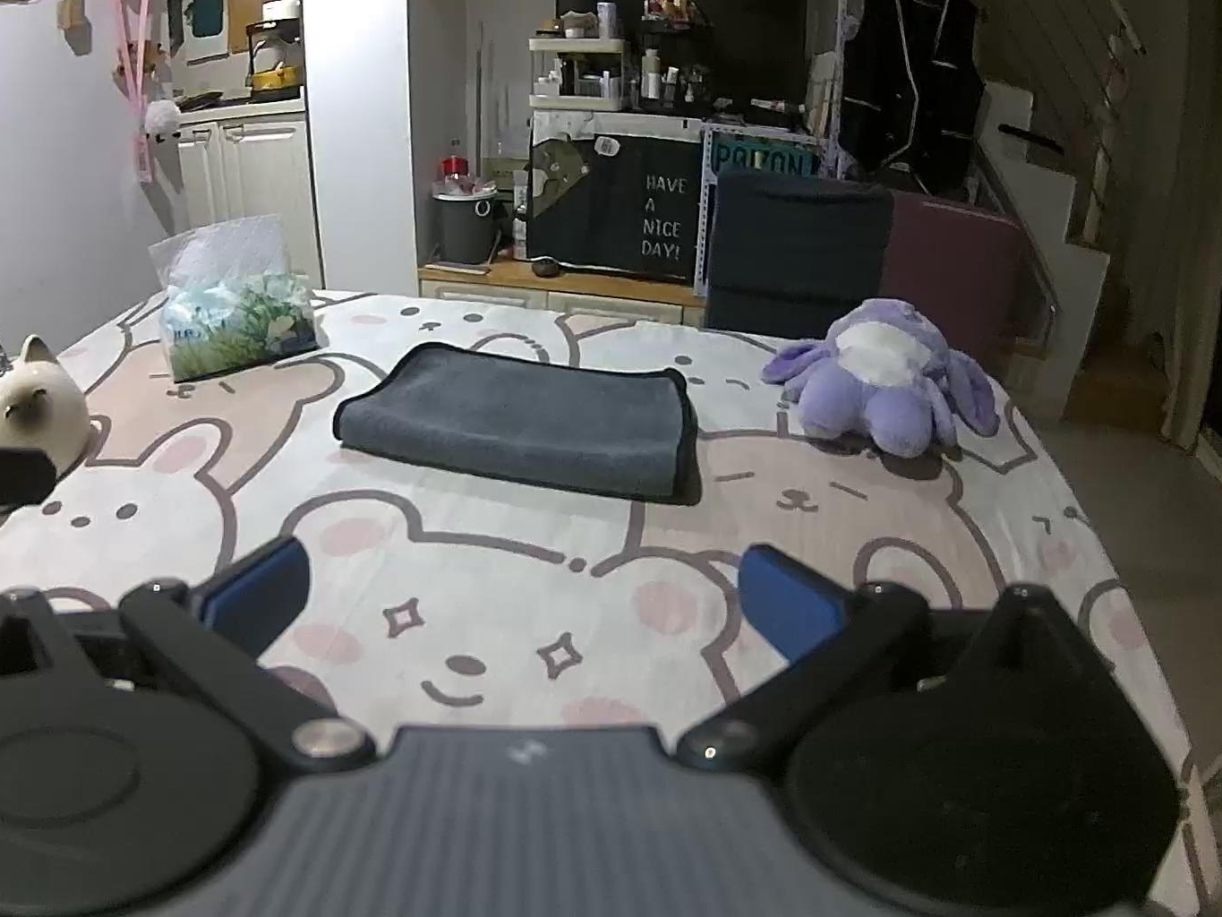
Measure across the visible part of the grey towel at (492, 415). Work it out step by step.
Actual span ≈ 30.8 cm
Edges: (347, 400), (695, 438)
Span in pixels = sqrt((695 - 347)^2 + (438 - 400)^2) = 350 px
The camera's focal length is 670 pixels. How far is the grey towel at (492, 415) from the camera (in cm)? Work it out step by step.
Distance = focal length * actual span / span in pixels = 670 * 30.8 / 350 = 59.0 cm
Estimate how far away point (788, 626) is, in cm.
10.9
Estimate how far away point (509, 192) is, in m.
2.55
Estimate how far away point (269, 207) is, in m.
2.56
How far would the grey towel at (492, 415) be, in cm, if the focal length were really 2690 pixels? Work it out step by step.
Distance = focal length * actual span / span in pixels = 2690 * 30.8 / 350 = 236.7 cm
